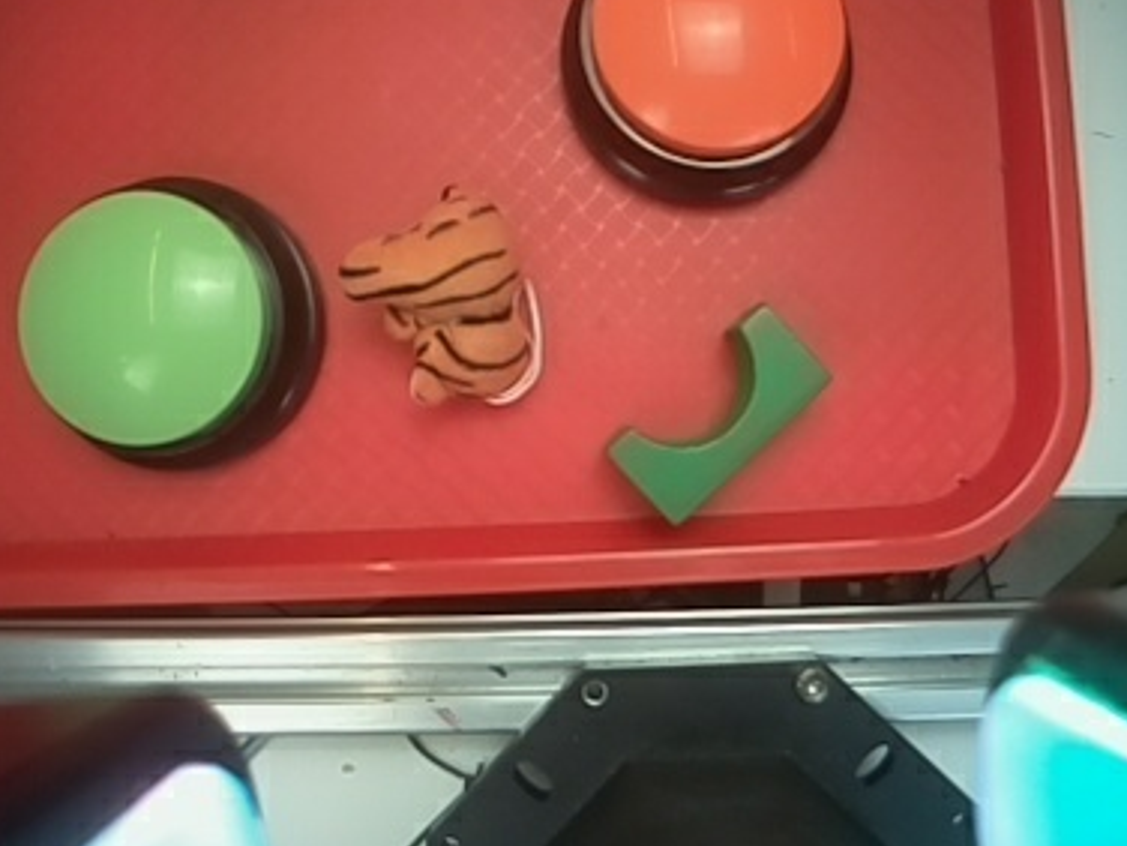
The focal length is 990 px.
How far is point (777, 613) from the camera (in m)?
0.29
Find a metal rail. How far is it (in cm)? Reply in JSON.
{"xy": [469, 655], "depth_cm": 29.3}
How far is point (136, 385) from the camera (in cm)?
26.2
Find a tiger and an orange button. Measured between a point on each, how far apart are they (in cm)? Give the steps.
Tiger: at (442, 292), depth: about 26.5 cm
Orange button: at (714, 43), depth: about 26.7 cm
Gap in the image plane: about 10.0 cm
Depth gap = 26.7 - 26.5 = 0.2 cm
Distance = sqrt(gap in the image plane^2 + depth gap^2) = sqrt(10.0^2 + 0.2^2) = 10.0 cm
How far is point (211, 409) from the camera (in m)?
0.27
